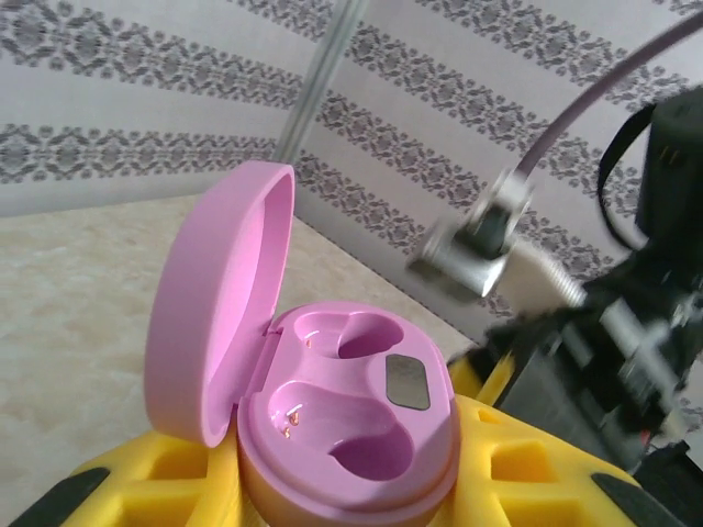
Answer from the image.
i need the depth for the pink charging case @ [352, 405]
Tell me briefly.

Depth: 79 mm.

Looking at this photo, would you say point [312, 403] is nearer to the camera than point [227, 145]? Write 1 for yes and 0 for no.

1

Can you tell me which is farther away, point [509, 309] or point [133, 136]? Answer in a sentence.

It's point [509, 309].

